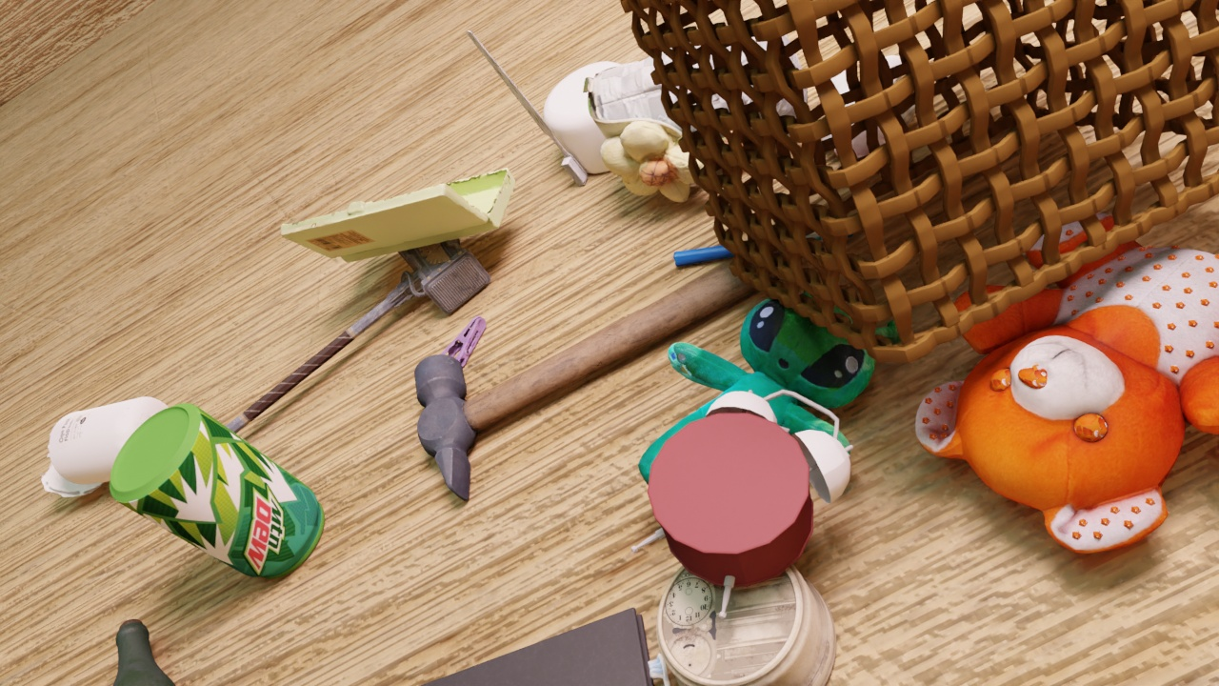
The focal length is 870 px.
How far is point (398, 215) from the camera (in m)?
0.770
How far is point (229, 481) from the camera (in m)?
0.628
